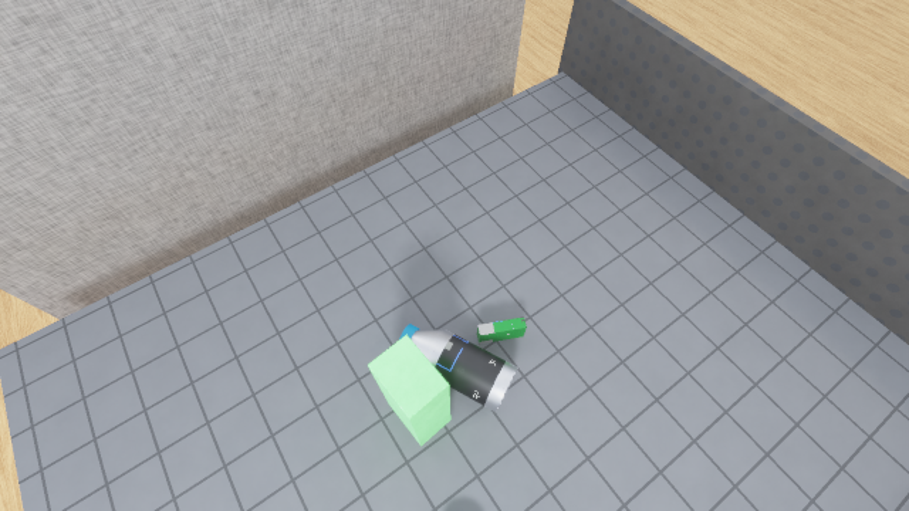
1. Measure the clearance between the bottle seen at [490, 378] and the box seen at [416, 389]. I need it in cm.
0.7 centimeters.
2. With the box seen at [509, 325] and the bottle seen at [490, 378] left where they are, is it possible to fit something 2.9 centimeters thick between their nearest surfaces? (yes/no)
No.
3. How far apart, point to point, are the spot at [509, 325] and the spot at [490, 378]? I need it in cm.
8.2 centimeters.
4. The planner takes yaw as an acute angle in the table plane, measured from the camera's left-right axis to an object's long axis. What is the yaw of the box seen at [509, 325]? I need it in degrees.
10 degrees.
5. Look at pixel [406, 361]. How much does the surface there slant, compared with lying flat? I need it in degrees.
0 degrees.
